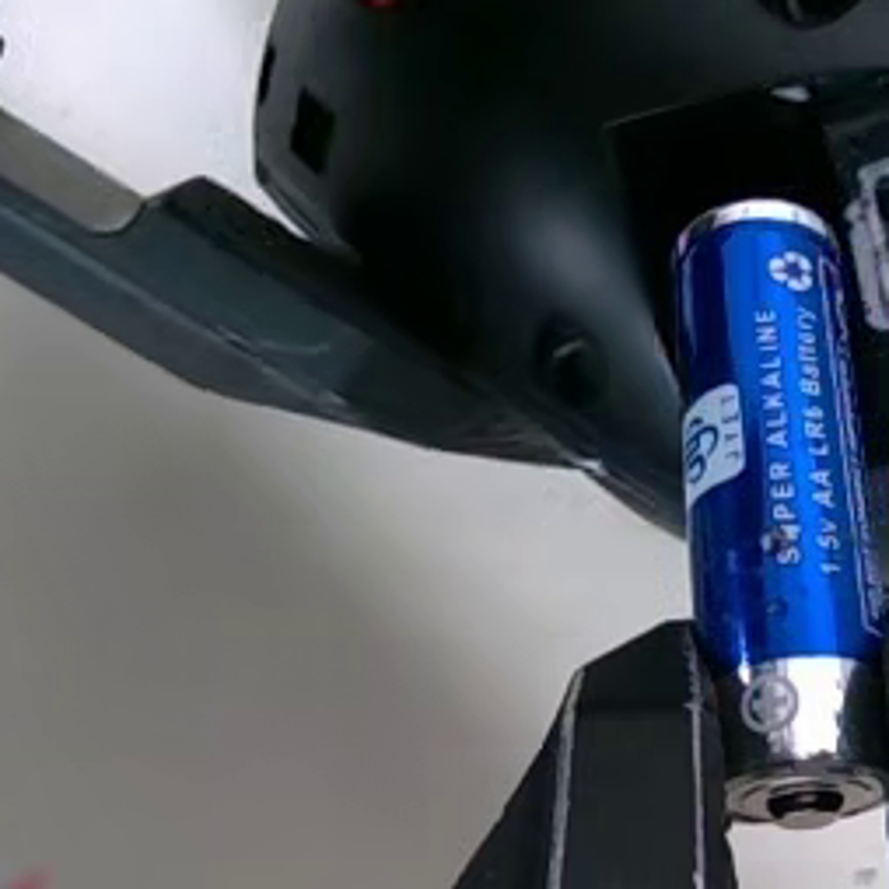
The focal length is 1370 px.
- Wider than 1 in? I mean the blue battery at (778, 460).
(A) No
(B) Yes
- (A) No
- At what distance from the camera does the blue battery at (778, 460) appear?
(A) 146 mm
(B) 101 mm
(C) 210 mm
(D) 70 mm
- (B) 101 mm
